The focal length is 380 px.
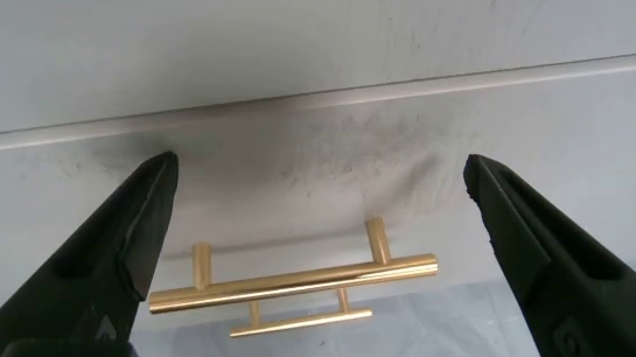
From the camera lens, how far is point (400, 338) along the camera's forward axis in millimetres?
621

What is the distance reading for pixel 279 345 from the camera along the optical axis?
62.8 centimetres

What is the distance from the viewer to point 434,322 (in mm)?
629

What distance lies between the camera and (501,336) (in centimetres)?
61.9

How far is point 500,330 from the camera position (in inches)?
24.52

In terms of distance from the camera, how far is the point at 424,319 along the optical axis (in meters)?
0.631

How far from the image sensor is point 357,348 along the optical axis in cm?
61.9

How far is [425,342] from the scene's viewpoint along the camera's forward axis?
61.6 centimetres
